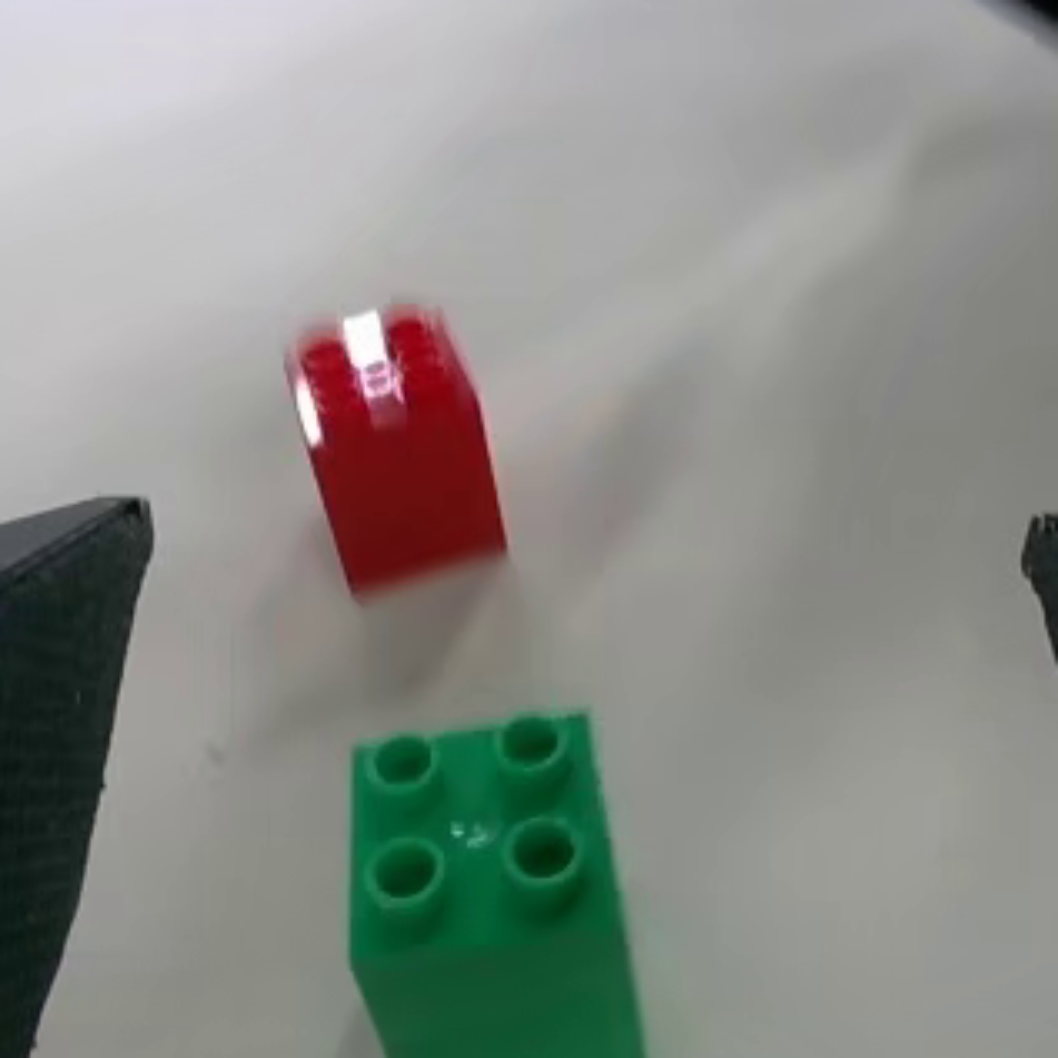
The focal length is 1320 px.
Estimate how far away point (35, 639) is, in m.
0.08
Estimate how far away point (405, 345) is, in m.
0.24
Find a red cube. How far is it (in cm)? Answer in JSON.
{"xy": [382, 388], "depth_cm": 23.1}
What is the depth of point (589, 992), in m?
0.15
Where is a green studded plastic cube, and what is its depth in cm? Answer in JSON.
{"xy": [485, 906], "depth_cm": 14.2}
